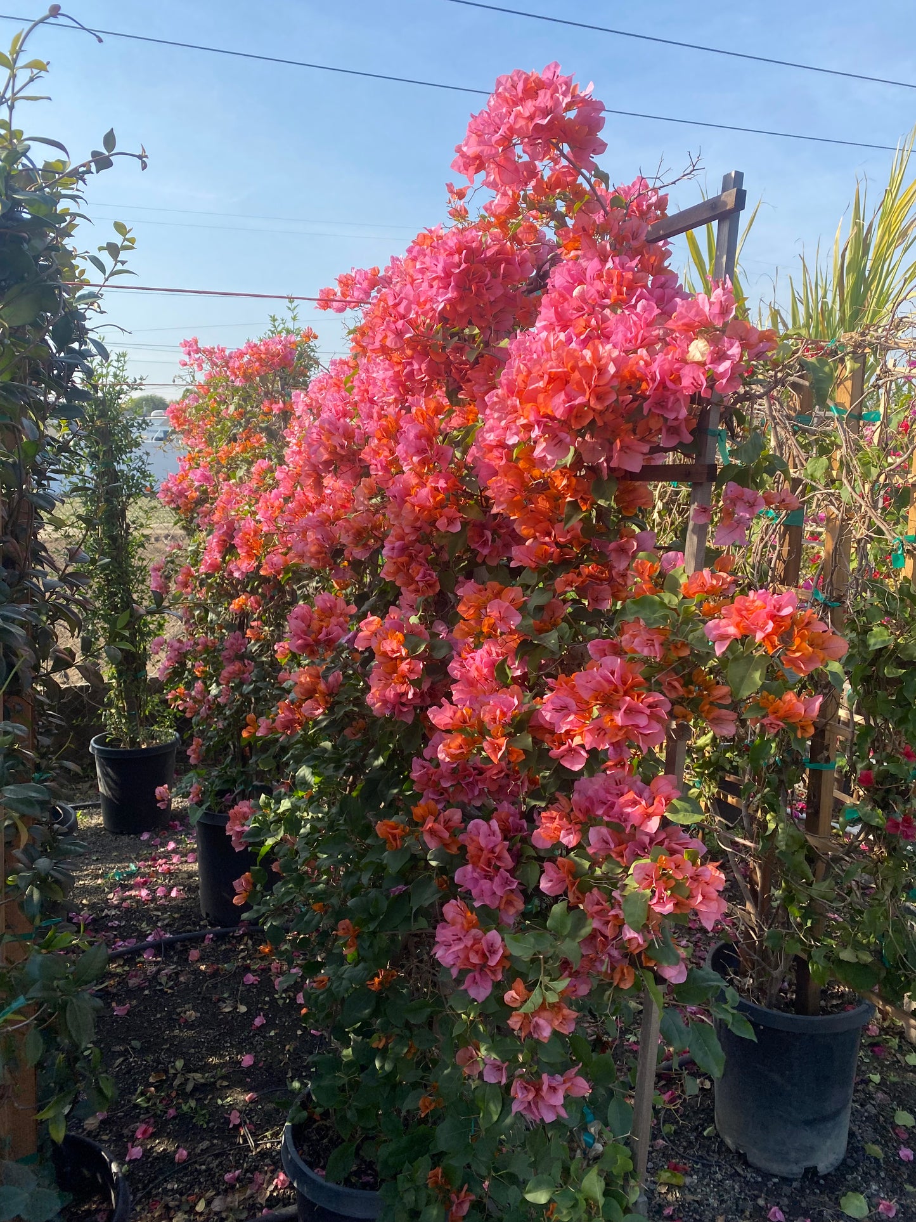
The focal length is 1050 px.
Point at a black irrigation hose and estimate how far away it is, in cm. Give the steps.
Position in the image: (184, 937)
Endpoints: (109, 952), (260, 928)
Span in the image = √((260 − 109)² + (952 − 928)²) = 153 px
True span ≈ 46.1 cm
Distance = focal length × true span / span in the image = 1050 × 46.1 / 153 = 316.4 cm
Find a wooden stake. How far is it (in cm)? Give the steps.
Position in the image: (674, 742)
Endpoints: (638, 1204), (733, 170)
Span in the image = √((733 − 638)² + (1204 − 170)²) = 1038 px
True span ≈ 177.3 cm
Distance = focal length × true span / span in the image = 1050 × 177.3 / 1038 = 179.3 cm
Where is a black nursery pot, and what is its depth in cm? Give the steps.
Position in the image: (786, 1083)
Endpoints: (731, 946), (797, 1176)
Span in the image = √((797 − 731)² + (1176 − 946)²) = 239 px
True span ≈ 53.6 cm
Distance = focal length × true span / span in the image = 1050 × 53.6 / 239 = 235.5 cm
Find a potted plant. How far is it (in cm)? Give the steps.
Position in the image: (220, 597)
Endpoints: (210, 919), (250, 342)
Span in the image = √((250 − 210)² + (919 − 342)²) = 578 px
True span ≈ 178.9 cm
Distance = focal length × true span / span in the image = 1050 × 178.9 / 578 = 325.0 cm
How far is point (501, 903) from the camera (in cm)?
164.0
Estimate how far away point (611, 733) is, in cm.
152.8
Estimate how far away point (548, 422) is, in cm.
160.5
